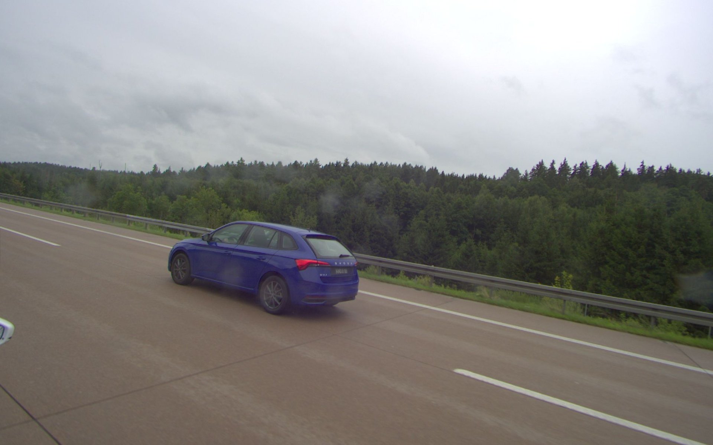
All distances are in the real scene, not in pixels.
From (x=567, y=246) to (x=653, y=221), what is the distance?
96.1ft

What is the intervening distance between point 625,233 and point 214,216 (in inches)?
2374

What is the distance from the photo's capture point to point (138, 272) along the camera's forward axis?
818 cm

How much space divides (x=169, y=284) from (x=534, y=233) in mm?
48645

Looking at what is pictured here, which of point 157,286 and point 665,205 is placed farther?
point 665,205

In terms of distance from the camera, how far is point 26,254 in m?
8.50

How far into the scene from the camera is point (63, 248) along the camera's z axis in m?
10.2

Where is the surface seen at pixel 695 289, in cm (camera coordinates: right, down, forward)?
(2970, 485, 3228)

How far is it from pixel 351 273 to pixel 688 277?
40439 millimetres

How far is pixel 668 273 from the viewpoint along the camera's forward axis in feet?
111

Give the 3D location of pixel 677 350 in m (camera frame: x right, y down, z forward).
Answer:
(6.71, 2.40, 7.71)

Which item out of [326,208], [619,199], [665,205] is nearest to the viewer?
[665,205]

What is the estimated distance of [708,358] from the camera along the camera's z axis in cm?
746

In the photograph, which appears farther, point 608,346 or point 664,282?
point 664,282

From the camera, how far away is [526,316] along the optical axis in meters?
9.46

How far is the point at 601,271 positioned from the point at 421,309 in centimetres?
4126

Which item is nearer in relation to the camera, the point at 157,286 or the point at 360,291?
the point at 360,291

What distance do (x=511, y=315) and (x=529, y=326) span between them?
119 cm

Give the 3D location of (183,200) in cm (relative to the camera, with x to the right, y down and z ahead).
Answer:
(-3077, -545, 6447)

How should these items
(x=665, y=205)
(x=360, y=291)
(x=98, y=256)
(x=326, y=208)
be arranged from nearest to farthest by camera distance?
(x=360, y=291) < (x=98, y=256) < (x=665, y=205) < (x=326, y=208)

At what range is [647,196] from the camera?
4329 cm

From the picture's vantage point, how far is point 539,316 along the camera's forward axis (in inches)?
377

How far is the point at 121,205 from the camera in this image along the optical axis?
69266mm
